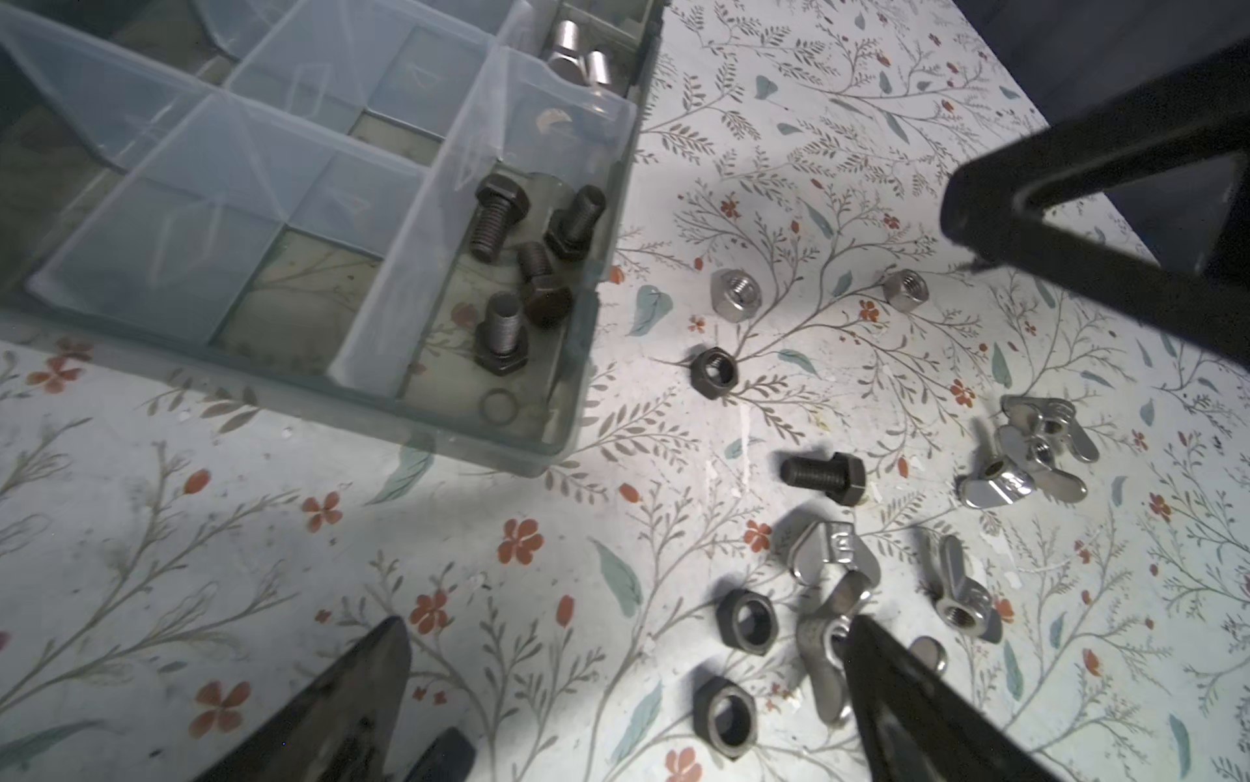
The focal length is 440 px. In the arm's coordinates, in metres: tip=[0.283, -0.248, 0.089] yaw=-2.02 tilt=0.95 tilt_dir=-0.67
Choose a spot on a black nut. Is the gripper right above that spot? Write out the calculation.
Black nut: at (757, 639)
Going straight down, the gripper lands at: (561, 634)
Error right in the picture: about 0.077 m
Error up in the picture: about -0.003 m
Picture right, in the arm's axes = (cos(yaw), sin(yaw)) = (cos(-2.02), sin(-2.02)) = (-0.434, -0.901)
Picture up, in the arm's axes = (-sin(yaw), cos(yaw)) = (0.901, -0.434)
Move = error right * picture right + error up * picture up = 0.077 * (-0.434, -0.901) + (-0.003) * (0.901, -0.434) = (-0.036, -0.068) m
Target = tip + move = (0.283, -0.248) + (-0.036, -0.068) = (0.247, -0.316) m
Length of the move = sqrt((-0.036)^2 + (-0.068)^2) = 0.077 m
Lined up (within 0.02 m)? 0.077 >= 0.02, so no
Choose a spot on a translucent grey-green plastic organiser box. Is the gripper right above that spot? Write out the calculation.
Translucent grey-green plastic organiser box: at (236, 169)
Going straight down, the gripper lands at: (561, 634)
Error right in the picture: about -0.125 m
Error up in the picture: about 0.134 m
Picture right, in the arm's axes = (cos(yaw), sin(yaw)) = (cos(-2.02), sin(-2.02)) = (-0.434, -0.901)
Picture up, in the arm's axes = (-sin(yaw), cos(yaw)) = (0.901, -0.434)
Move = error right * picture right + error up * picture up = -0.125 * (-0.434, -0.901) + 0.134 * (0.901, -0.434) = (0.175, 0.054) m
Target = tip + move = (0.283, -0.248) + (0.175, 0.054) = (0.458, -0.194) m
Length of the move = sqrt(0.175^2 + 0.054^2) = 0.183 m
Lined up (within 0.02 m)? 0.183 >= 0.02, so no
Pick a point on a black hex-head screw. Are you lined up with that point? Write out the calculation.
Black hex-head screw: at (501, 197)
Going straight down, the gripper lands at: (561, 634)
Error right in the picture: about -0.040 m
Error up in the picture: about 0.165 m
Picture right, in the arm's axes = (cos(yaw), sin(yaw)) = (cos(-2.02), sin(-2.02)) = (-0.434, -0.901)
Picture up, in the arm's axes = (-sin(yaw), cos(yaw)) = (0.901, -0.434)
Move = error right * picture right + error up * picture up = -0.040 * (-0.434, -0.901) + 0.165 * (0.901, -0.434) = (0.166, -0.036) m
Target = tip + move = (0.283, -0.248) + (0.166, -0.036) = (0.449, -0.284) m
Length of the move = sqrt(0.166^2 + (-0.036)^2) = 0.170 m
Lined up (within 0.02 m)? 0.170 >= 0.02, so no
